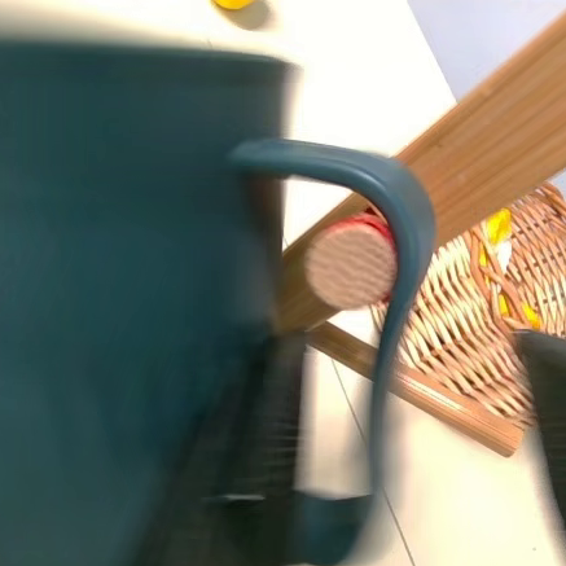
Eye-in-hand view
Question: I need the width of the red-tipped peg. Tell me briefly.
Answer: About 0.6 inches across.

Question: How far away does the handle sit from the point where this was shot? Tell me briefly.
Answer: The camera is 3.1 inches from the handle.

